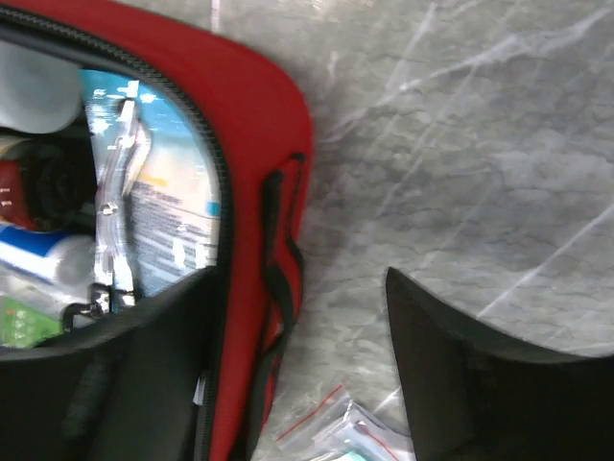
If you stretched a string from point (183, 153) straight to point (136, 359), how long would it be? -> Approximately 11.3 centimetres
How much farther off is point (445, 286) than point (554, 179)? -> Approximately 3.4 centimetres
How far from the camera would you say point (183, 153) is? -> Approximately 17.2 centimetres
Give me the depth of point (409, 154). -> Approximately 16.4 centimetres
